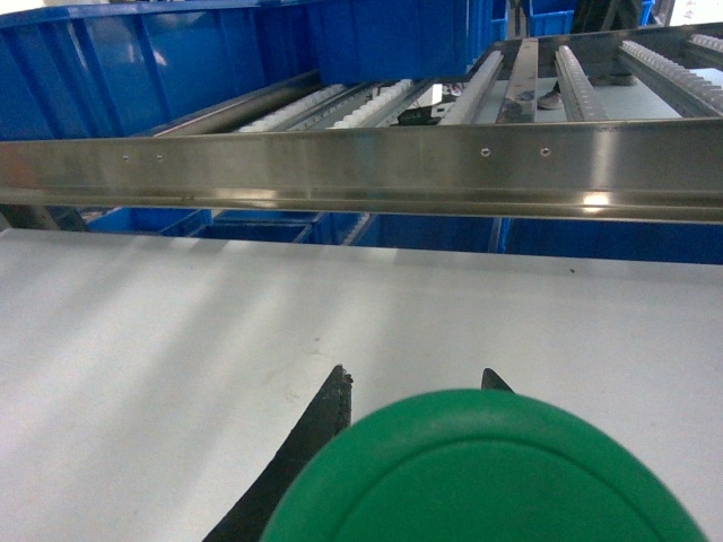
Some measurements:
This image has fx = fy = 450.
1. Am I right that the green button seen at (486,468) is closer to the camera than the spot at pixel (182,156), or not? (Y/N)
Y
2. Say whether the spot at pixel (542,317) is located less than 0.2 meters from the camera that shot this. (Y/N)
N
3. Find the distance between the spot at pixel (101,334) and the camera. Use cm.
Around 55.7 centimeters
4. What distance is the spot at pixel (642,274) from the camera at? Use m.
Around 0.501 meters
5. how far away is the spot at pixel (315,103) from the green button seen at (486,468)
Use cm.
Around 83.0 centimeters
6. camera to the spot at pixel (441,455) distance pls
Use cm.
Around 6.6 centimeters
